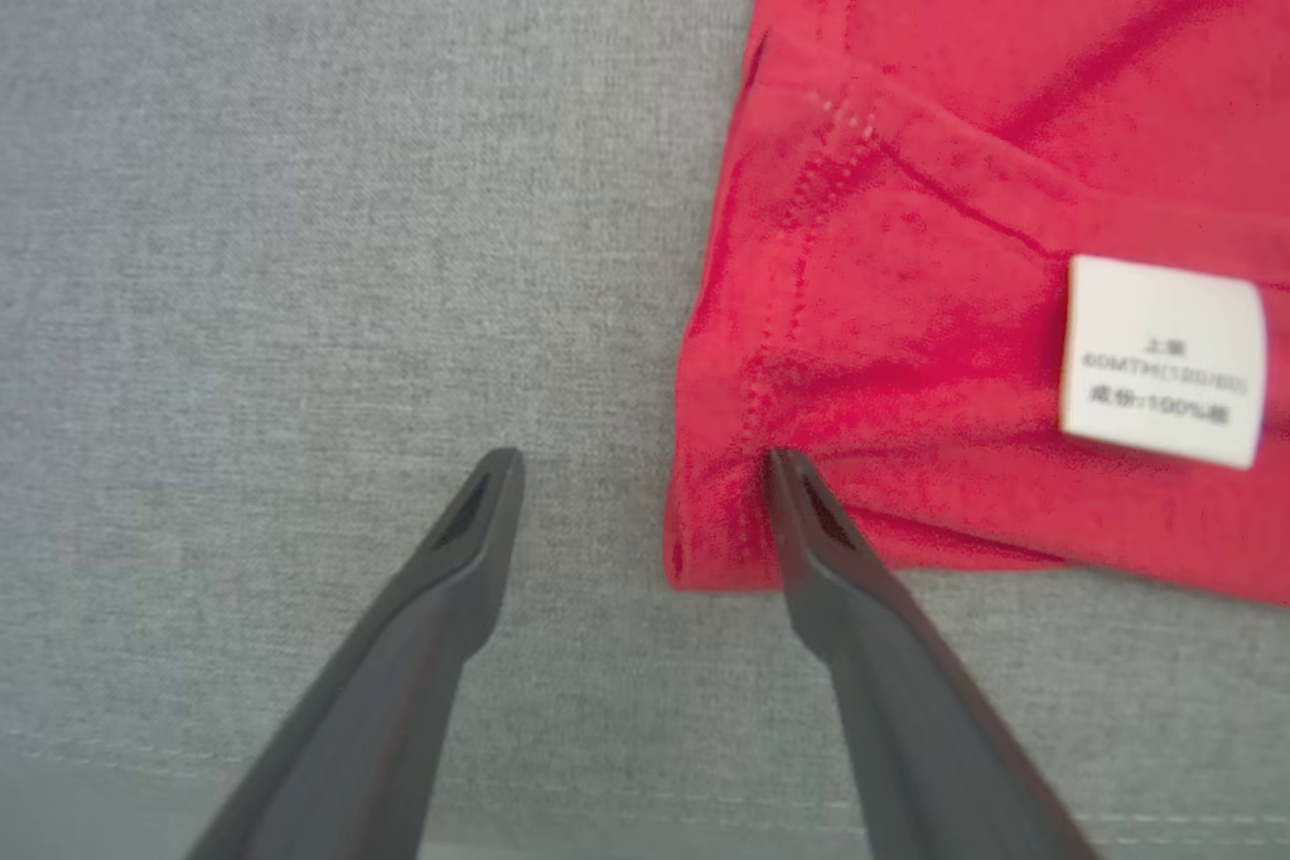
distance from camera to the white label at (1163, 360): 9.2 cm.
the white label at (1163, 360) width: 3.0 cm.
